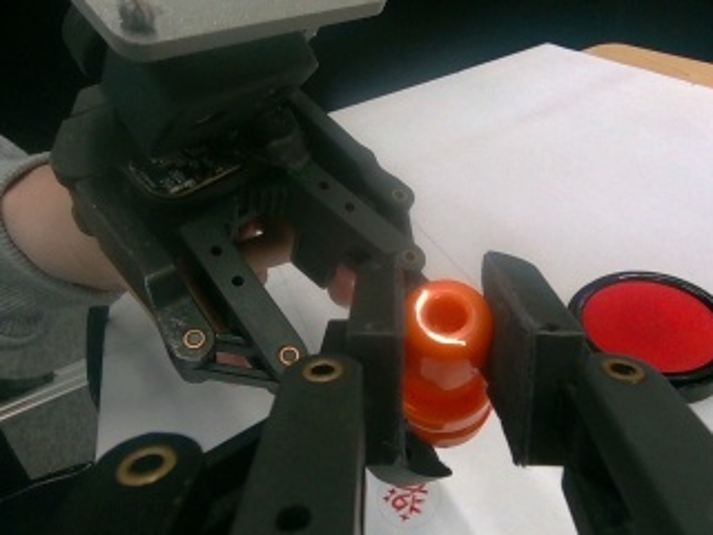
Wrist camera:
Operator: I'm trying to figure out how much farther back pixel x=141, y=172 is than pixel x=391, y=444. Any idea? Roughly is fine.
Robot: 6 centimetres
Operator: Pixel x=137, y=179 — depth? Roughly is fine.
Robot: 13 centimetres
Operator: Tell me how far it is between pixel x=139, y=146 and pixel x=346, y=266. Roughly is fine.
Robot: 7 centimetres
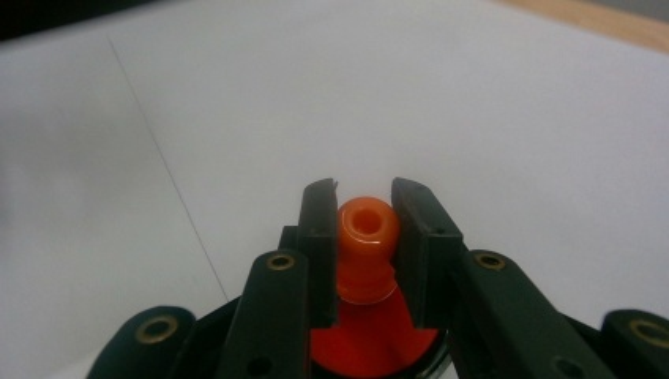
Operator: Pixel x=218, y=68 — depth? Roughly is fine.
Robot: 26 centimetres
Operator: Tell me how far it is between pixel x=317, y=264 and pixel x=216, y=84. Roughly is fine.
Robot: 21 centimetres
